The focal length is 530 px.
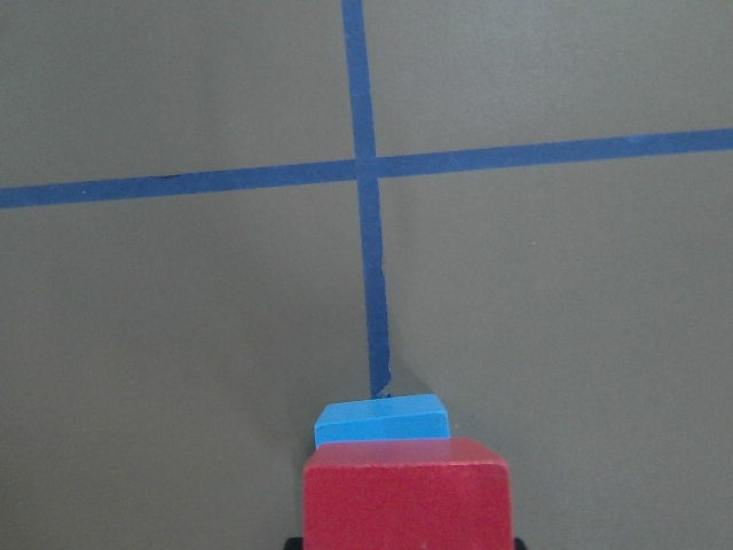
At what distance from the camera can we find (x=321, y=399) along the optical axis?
24.6 cm

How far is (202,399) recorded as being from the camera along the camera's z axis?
0.815 ft

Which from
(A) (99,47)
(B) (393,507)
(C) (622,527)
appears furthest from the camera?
(A) (99,47)

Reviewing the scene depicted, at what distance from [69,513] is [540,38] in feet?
1.033

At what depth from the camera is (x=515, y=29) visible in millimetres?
252

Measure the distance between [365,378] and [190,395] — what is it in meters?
0.082

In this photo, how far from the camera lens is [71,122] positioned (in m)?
0.258

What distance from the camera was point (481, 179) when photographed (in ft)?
0.817

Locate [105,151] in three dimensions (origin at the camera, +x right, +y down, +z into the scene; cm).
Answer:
(-12.6, -6.1, 25.6)

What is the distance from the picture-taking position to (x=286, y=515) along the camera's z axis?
24.4cm

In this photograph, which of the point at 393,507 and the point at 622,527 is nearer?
the point at 393,507

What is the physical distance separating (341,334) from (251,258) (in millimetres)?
56

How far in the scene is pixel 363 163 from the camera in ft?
0.825

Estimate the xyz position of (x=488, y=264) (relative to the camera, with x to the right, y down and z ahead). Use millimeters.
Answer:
(57, -6, 247)

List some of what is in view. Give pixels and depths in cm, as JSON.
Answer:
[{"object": "blue block", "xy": [380, 421], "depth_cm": 19.7}, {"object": "red block", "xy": [404, 495], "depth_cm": 14.5}]

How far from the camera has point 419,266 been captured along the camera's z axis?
0.248 meters

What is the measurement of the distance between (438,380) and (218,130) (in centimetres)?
15.8

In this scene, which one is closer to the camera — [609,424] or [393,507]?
[393,507]
